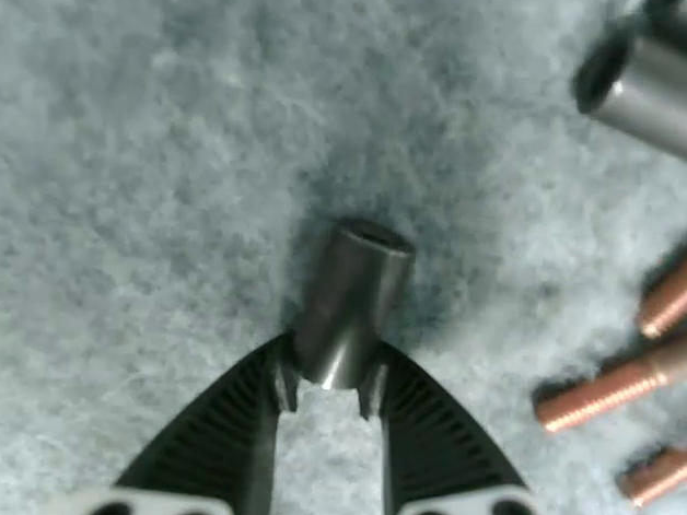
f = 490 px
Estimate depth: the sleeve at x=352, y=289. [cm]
10 centimeters
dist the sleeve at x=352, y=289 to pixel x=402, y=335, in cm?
2 centimeters
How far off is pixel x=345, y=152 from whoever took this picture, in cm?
10 centimeters
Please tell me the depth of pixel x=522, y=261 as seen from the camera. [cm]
11 centimeters
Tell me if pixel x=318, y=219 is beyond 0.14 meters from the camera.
no
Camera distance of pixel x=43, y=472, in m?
0.12 meters
